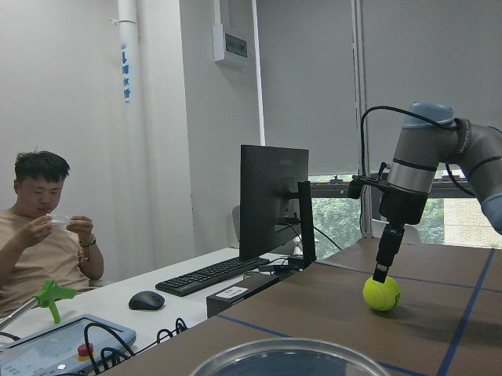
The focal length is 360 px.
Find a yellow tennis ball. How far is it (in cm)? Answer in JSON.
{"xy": [380, 297], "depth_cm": 67.3}
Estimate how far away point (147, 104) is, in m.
2.462
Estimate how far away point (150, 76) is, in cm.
243.2
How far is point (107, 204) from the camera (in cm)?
257.4
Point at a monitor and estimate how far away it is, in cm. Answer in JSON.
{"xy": [276, 199], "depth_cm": 112.2}
